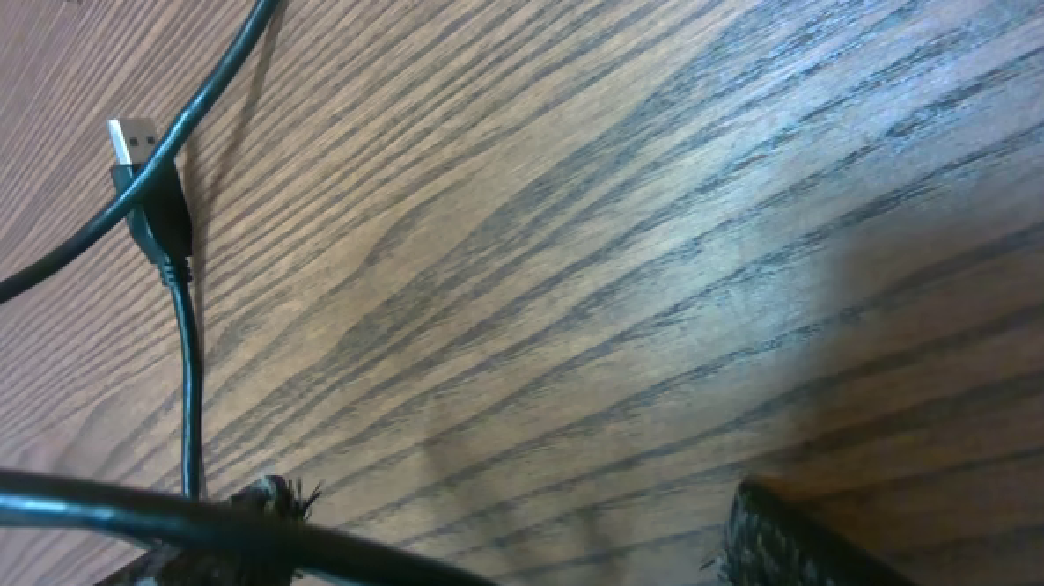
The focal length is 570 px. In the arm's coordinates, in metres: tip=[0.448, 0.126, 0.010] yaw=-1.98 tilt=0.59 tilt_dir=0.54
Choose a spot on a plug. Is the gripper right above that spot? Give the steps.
Plug: pixel (159, 220)
Spot straight below the gripper: (576, 464)
Offset right in the picture ≈ -0.133 m
Offset up in the picture ≈ 0.051 m
Picture right, in the arm's axes = (cos(yaw), sin(yaw)) = (cos(-1.98), sin(-1.98)) = (-0.398, -0.917)
Picture up, in the arm's axes = (-sin(yaw), cos(yaw)) = (0.917, -0.398)
Move = offset right * picture right + offset up * picture up = -0.133 * (-0.398, -0.917) + 0.051 * (0.917, -0.398) = (0.100, 0.102) m
Target = tip + move = (0.448, 0.126) + (0.100, 0.102) = (0.548, 0.228) m
Distance to move = sqrt(0.100^2 + 0.102^2) = 0.143 m
Lined up (within 0.02 m)? 0.143 >= 0.02, so no
